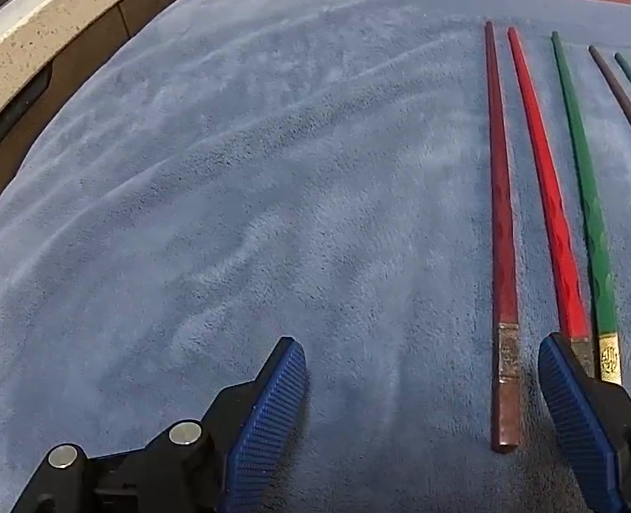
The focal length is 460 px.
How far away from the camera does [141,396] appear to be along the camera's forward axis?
0.145 metres

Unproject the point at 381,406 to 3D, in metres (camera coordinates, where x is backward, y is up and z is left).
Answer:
(-0.130, -0.045, -0.018)

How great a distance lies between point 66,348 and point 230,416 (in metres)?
0.107

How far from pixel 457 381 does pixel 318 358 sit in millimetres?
44

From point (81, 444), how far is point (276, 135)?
15.4cm

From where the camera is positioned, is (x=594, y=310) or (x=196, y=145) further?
(x=196, y=145)

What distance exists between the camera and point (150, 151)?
0.705 ft

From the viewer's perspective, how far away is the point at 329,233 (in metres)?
0.168

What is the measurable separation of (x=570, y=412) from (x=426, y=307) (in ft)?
0.216

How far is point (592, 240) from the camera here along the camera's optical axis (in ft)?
0.470

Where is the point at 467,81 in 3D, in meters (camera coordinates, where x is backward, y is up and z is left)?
(-0.210, 0.089, -0.075)

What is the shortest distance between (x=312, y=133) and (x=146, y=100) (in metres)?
0.113

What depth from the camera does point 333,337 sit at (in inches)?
5.71

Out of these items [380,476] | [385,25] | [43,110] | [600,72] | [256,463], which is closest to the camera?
[256,463]

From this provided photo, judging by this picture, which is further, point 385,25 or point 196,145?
point 385,25

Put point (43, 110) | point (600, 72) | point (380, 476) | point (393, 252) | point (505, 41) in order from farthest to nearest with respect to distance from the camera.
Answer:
point (43, 110) → point (505, 41) → point (600, 72) → point (393, 252) → point (380, 476)

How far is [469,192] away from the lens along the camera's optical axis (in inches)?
6.65

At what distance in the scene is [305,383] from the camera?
0.138 metres

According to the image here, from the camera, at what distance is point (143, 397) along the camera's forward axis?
0.474ft

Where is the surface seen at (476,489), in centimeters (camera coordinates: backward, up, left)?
(-11.0, -6.7, -4.1)

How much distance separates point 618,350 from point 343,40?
0.725ft

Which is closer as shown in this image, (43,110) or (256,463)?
(256,463)

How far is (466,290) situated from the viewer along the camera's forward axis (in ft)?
0.479
